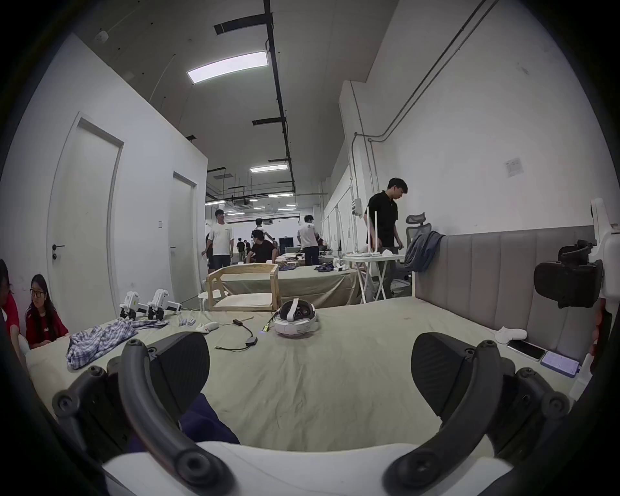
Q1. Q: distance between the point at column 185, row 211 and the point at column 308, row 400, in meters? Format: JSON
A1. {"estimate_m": 3.76}

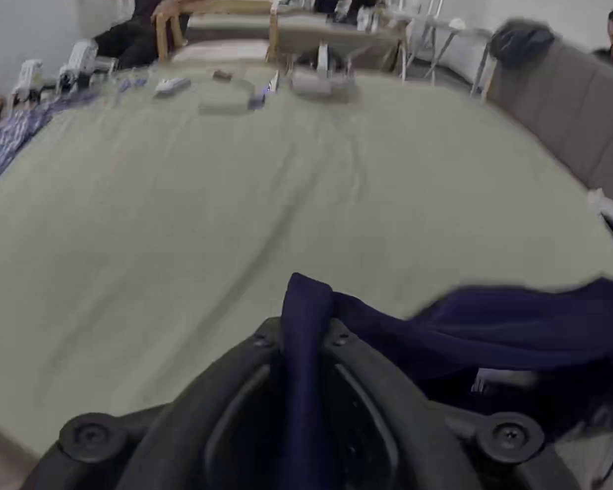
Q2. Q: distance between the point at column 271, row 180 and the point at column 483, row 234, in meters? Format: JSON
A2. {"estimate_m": 0.35}

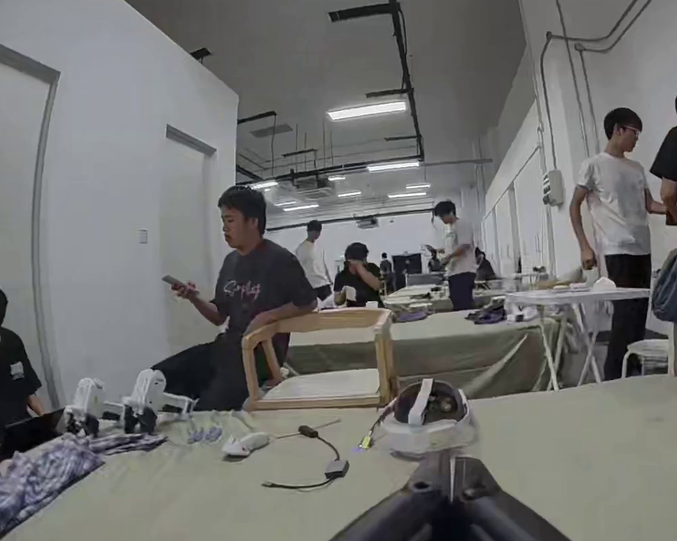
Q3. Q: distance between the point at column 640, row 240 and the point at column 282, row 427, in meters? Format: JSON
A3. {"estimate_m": 2.17}

